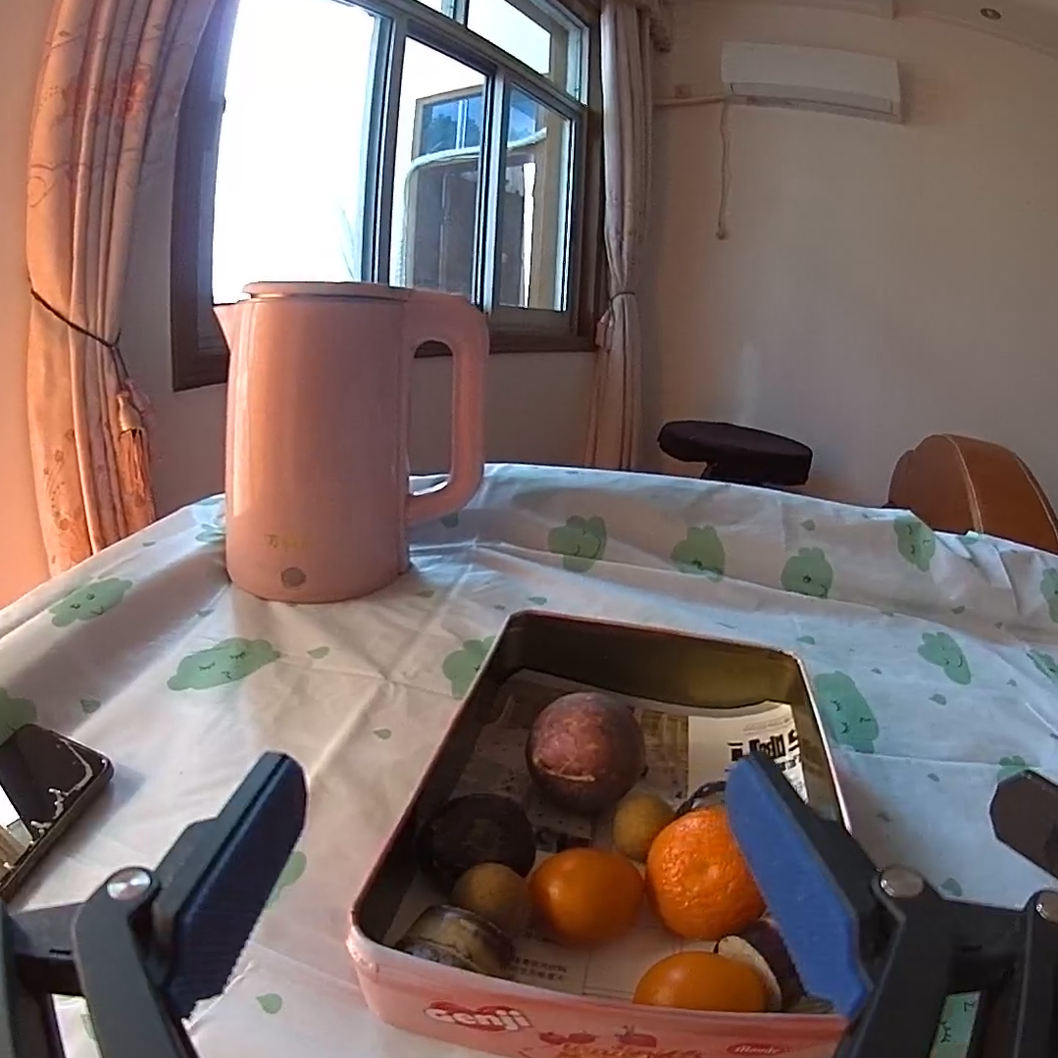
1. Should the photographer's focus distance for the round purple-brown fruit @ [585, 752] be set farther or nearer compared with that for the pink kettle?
nearer
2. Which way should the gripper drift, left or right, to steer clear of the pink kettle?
right
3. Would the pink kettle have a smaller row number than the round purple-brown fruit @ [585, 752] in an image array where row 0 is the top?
yes
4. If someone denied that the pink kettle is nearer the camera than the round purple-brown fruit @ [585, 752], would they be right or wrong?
right
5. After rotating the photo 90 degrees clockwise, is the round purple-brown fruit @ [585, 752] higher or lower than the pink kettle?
lower
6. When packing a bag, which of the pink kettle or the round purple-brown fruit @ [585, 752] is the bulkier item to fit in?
the pink kettle
